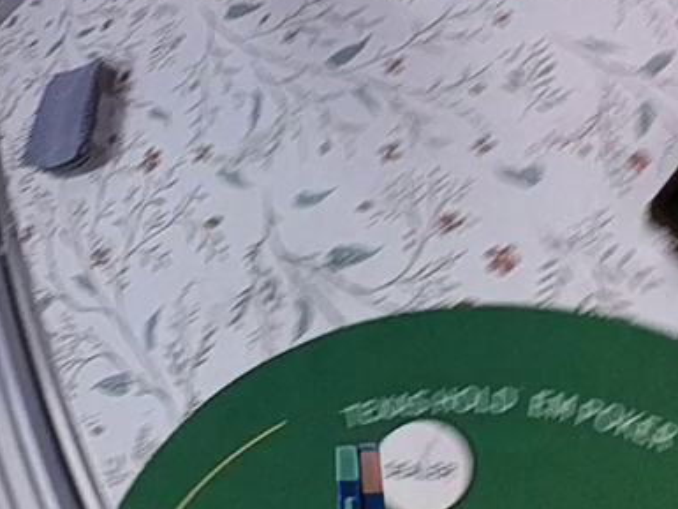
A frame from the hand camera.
> which one is more distant point x=441, y=217 or point x=104, y=233
point x=104, y=233
> At what distance from the camera does point x=180, y=94 appear, in inches? Number only.
16.7
> Where along the depth axis is point x=9, y=501, counting from the camera, in inches? Number only.
14.5
